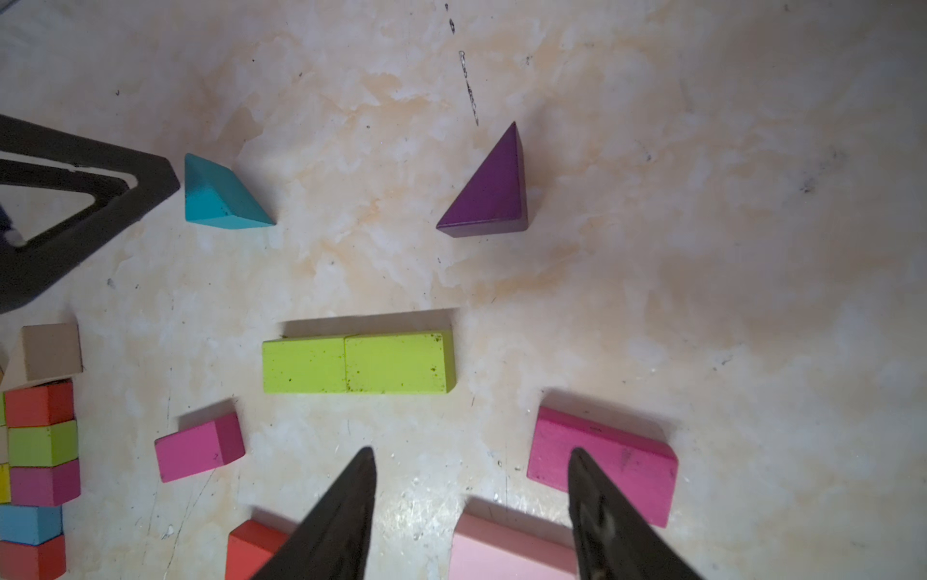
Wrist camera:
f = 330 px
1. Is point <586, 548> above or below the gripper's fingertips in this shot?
Below
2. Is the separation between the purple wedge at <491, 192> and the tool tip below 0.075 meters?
No
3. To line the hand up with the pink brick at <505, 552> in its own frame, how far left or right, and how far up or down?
0.018 meters right, 0.089 meters down
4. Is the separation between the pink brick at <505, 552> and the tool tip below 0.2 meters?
Yes
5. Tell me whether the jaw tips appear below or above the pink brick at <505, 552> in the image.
Above
